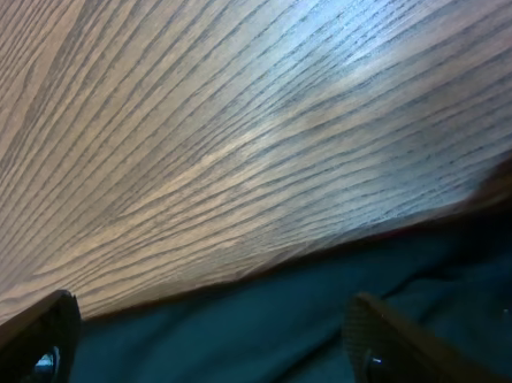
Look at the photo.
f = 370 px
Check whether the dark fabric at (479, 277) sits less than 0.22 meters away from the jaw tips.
Yes
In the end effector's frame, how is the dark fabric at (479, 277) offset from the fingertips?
Right by 0.125 meters, down by 0.044 meters and forward by 0.066 meters
